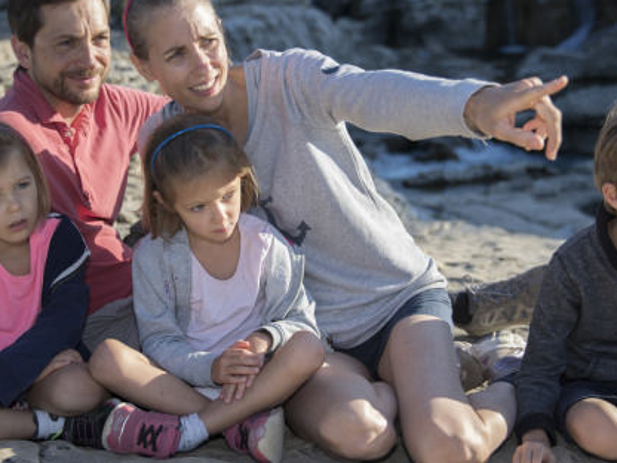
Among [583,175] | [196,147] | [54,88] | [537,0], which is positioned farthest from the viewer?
[537,0]

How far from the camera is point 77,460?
93.9 inches

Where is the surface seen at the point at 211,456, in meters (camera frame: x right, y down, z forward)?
(-0.28, 0.65, 2.48)

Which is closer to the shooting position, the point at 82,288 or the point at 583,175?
the point at 82,288

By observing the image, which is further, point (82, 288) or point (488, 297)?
point (488, 297)

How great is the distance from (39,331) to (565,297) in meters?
1.58

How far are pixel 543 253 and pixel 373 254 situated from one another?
339cm

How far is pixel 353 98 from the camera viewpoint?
2558 mm

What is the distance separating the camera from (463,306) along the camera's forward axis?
3373 mm

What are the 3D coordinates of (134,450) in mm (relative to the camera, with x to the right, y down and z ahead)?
(-493, 619, 2405)

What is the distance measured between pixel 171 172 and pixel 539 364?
1.24 m

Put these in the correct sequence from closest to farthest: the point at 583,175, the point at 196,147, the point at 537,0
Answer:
1. the point at 196,147
2. the point at 583,175
3. the point at 537,0

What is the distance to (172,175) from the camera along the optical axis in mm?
2450

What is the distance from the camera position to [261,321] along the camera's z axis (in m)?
2.62

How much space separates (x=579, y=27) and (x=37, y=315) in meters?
16.9

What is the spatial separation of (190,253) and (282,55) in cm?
70

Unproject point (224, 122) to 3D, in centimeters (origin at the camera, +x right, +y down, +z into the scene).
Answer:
(-27, -35, 278)

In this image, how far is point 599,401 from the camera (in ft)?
8.13

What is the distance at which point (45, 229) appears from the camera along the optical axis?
8.71 ft

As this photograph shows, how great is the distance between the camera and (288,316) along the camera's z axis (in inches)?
102

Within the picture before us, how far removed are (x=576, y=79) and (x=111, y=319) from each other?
12.1m

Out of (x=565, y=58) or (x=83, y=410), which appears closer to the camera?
(x=83, y=410)

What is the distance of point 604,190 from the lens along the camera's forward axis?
2.52 meters
